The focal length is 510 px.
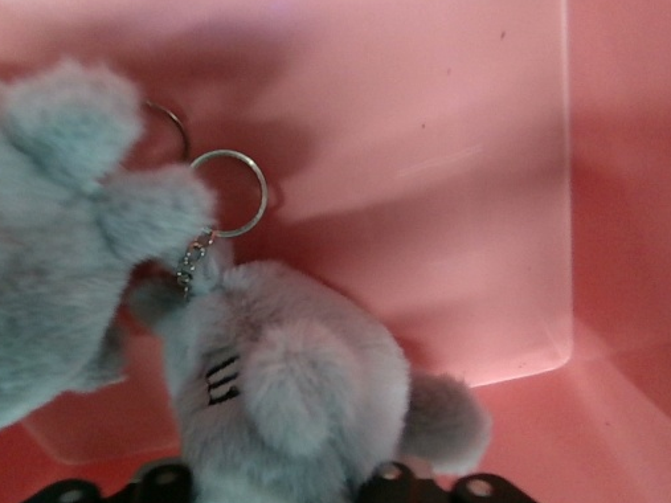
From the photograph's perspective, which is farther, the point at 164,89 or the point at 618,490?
the point at 618,490

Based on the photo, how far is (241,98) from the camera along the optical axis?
13.8 cm

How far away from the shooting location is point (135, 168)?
0.480 ft

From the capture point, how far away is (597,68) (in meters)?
0.12

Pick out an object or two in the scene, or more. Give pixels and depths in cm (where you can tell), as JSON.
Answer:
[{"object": "grey plush toy", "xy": [293, 401], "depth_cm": 11.5}, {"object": "key ring", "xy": [229, 195]}]

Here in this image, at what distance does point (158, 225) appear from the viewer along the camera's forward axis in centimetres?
11.9

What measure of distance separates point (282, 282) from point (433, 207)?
0.05m

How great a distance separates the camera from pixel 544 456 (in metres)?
0.18

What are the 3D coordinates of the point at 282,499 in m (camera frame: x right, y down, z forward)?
(-0.011, 0.053, 0.110)

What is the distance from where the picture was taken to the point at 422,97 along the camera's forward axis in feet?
0.46

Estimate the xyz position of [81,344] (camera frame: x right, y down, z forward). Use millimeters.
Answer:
(-63, 23, 124)

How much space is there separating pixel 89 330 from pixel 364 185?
8.5 cm

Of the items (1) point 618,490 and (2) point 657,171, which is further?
(1) point 618,490

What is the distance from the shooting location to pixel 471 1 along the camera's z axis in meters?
0.13

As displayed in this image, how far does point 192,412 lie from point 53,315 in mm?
39

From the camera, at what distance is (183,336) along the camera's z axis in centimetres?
13.9

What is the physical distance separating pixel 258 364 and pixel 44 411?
0.436ft

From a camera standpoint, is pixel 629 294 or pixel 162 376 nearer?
pixel 629 294
